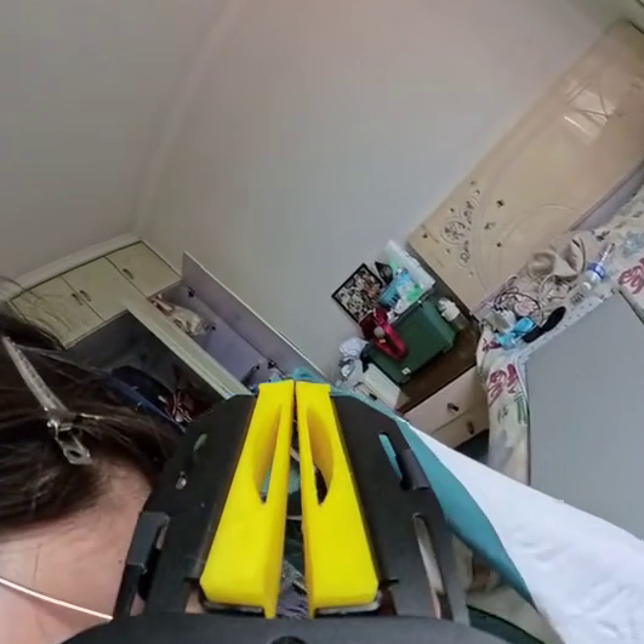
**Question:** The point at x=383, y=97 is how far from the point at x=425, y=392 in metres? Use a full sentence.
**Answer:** The real-world distance between the point at x=425, y=392 and the point at x=383, y=97 is approximately 1.77 m.

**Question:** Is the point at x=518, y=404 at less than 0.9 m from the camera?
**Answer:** no

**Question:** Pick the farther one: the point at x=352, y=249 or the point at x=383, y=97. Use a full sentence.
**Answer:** Of the point at x=352, y=249 and the point at x=383, y=97, the one farther from the camera is the point at x=352, y=249.

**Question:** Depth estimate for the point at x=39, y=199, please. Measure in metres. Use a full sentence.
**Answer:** The distance between the lens and the point at x=39, y=199 is 1.76 m.

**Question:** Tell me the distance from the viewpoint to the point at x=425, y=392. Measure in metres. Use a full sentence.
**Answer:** The point at x=425, y=392 has a depth from the camera of 1.95 m.

